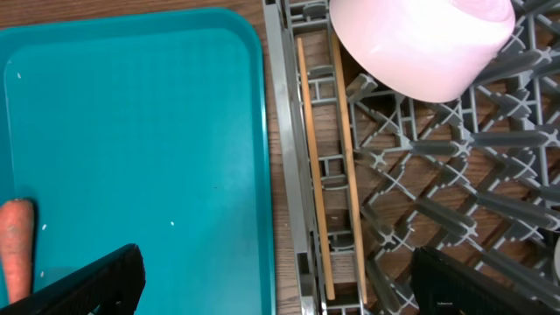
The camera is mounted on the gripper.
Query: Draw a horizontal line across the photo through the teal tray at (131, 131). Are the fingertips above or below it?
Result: The fingertips appear below the teal tray at (131, 131) in the photo.
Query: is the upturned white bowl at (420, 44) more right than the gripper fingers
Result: yes
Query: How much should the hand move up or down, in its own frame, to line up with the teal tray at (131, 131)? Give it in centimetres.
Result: Move the gripper 2.8 centimetres down.
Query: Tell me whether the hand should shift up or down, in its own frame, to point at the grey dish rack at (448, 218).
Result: It's down in the gripper's frame.
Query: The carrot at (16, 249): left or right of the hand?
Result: For the carrot at (16, 249), it's left.
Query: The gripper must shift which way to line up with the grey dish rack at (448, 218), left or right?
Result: That's right.
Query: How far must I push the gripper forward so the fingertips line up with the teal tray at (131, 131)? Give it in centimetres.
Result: Estimated 20.8 centimetres.
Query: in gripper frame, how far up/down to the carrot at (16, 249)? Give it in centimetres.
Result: Move the gripper 13.9 centimetres down.
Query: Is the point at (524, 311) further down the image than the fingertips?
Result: Yes.
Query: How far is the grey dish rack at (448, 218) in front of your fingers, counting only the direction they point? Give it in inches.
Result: 3.6 inches more.
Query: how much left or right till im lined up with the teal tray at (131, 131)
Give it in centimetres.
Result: Probably 15.4 centimetres to the left.
